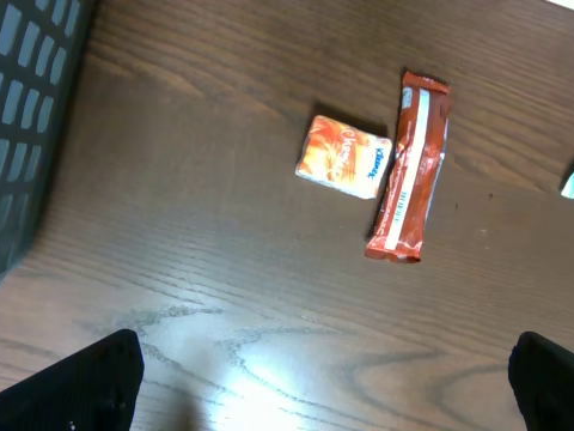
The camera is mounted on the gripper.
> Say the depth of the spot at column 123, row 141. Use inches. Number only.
13.9
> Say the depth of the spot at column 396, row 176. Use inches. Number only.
13.4
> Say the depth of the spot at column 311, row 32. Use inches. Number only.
13.9
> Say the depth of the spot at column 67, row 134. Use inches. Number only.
13.8
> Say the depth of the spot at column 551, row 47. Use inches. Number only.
14.3
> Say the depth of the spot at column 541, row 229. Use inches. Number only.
14.7
